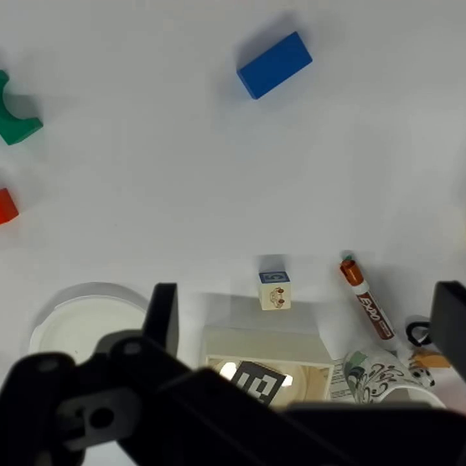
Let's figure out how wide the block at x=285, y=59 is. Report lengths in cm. 3.0 cm
